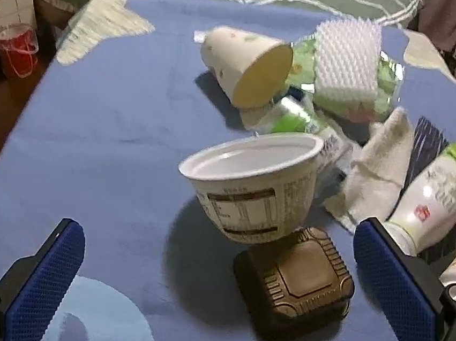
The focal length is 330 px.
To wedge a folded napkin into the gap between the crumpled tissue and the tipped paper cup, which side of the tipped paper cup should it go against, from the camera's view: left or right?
right
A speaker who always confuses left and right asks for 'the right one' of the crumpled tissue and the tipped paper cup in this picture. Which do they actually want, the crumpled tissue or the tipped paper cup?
the tipped paper cup
